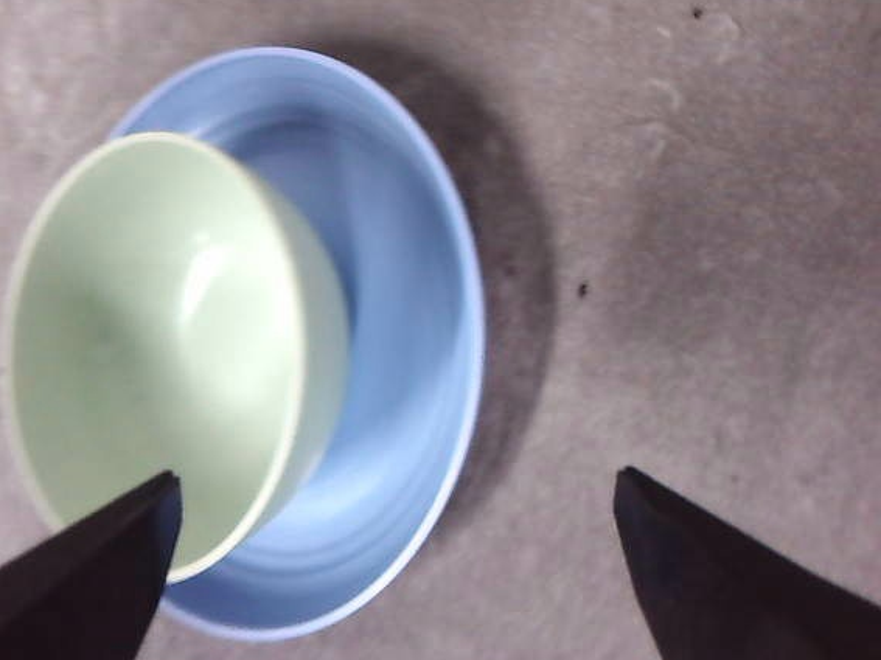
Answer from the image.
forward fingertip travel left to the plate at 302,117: 0.160 meters
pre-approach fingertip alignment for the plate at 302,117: 0.035 meters to the left and 0.050 meters up
